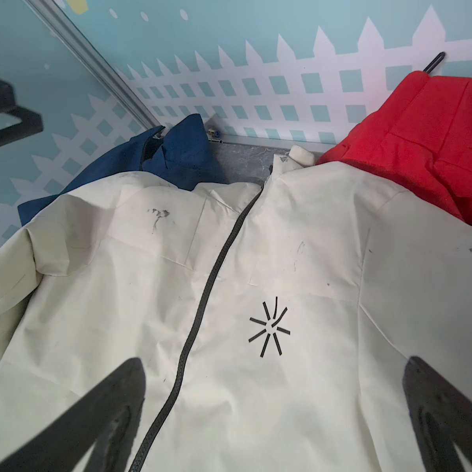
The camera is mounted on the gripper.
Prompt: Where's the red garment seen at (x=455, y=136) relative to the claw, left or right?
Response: Right

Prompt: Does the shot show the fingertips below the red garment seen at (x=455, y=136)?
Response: Yes

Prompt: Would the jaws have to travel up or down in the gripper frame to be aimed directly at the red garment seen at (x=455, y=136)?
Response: Up

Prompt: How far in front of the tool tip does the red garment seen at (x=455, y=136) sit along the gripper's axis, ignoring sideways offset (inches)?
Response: 8.6 in

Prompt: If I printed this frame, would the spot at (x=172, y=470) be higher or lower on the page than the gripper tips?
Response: Lower

